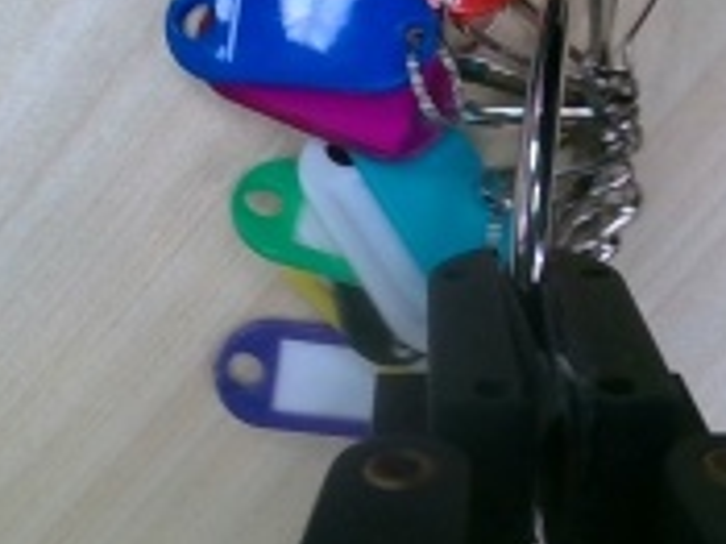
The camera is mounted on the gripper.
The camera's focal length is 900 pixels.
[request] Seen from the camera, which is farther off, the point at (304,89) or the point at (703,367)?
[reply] point at (703,367)
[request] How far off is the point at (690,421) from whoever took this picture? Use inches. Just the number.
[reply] 3.1
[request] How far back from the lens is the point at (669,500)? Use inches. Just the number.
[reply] 2.7
